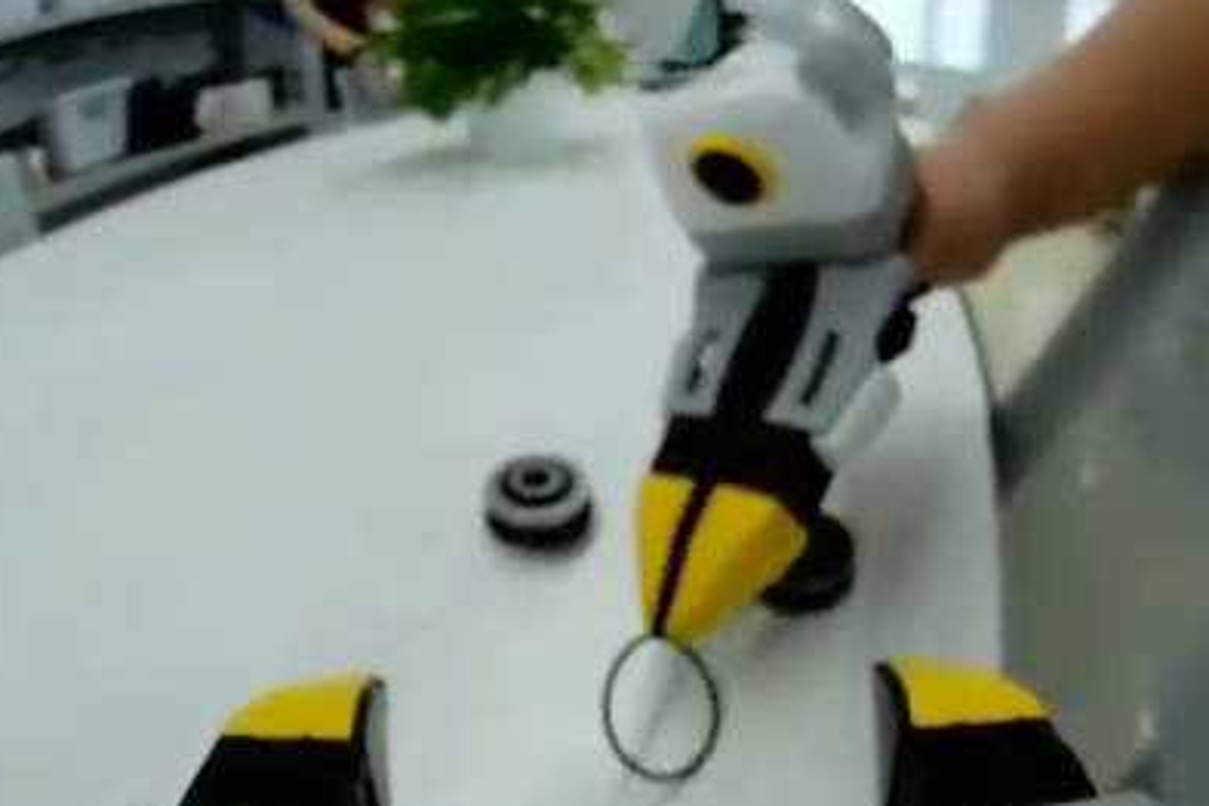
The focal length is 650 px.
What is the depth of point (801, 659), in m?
0.20
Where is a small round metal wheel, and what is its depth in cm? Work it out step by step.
Pixel: (536, 496)
Opposite edges: (484, 504), (592, 504)
Size in the image = 592 − 484 = 108 px
True size ≈ 4.0 cm
Distance from the camera = focal length × true size ÷ size in the image = 650 × 4.0 ÷ 108 = 24.1 cm
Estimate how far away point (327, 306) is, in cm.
43.9
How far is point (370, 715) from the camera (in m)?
0.09
